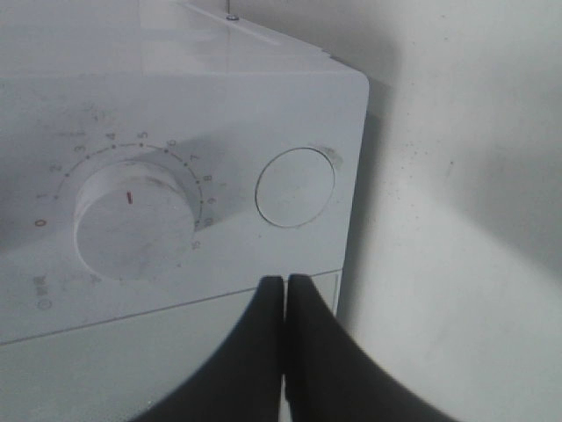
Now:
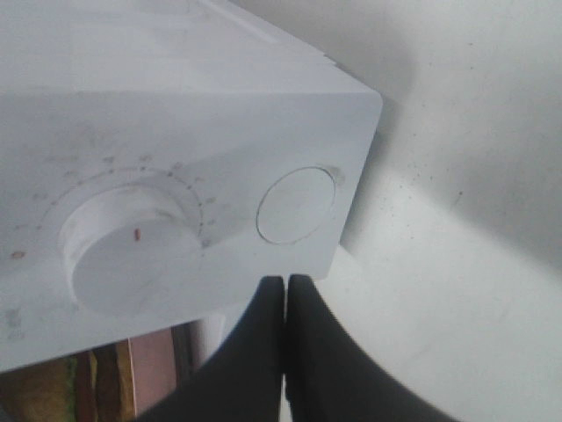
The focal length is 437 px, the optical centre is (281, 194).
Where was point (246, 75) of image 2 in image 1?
[235, 65]
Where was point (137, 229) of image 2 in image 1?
[129, 192]
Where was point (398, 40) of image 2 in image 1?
[386, 30]
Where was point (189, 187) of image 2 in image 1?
[185, 164]
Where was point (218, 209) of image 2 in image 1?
[216, 187]
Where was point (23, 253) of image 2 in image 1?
[44, 222]
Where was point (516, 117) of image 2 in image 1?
[490, 75]
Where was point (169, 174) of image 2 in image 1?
[166, 151]
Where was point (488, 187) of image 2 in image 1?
[475, 150]
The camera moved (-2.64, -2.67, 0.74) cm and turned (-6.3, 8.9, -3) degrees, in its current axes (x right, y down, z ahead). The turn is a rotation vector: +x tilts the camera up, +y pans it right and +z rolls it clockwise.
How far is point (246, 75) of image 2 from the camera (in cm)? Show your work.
In image 1: (235, 65)
Lens distortion: small
Without the rotation = (235, 65) rotated by (6.3, -8.9, 3) degrees = (170, 2)
Disparity in x = 170 - 246 = -76 px
Pixels from centre = 170 - 281 = -111 px
Depth = (focal length · move right - pixels from centre · move ahead) / disparity = (437 · (-2.64) - (-111) · 0.74) / (-76) = (-1153.68 - (-82.14)) / (-76) = -1071.54 / (-76) = 14.1 cm
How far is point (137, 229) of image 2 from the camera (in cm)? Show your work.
In image 1: (129, 192)
Lens distortion: small
Without the rotation = (129, 192) rotated by (6.3, -8.9, 3) degrees = (48, 131)
Disparity in y = 131 - 229 = -98 px
Pixels from centre = 131 - 194 = -63 px
Depth = (focal length · move down - pixels from centre · move ahead) / disparity = (437 · (-2.67) - (-63) · 0.74) / (-98) = (-1166.79 - (-46.62)) / (-98) = -1120.17 / (-98) = 11.4 cm
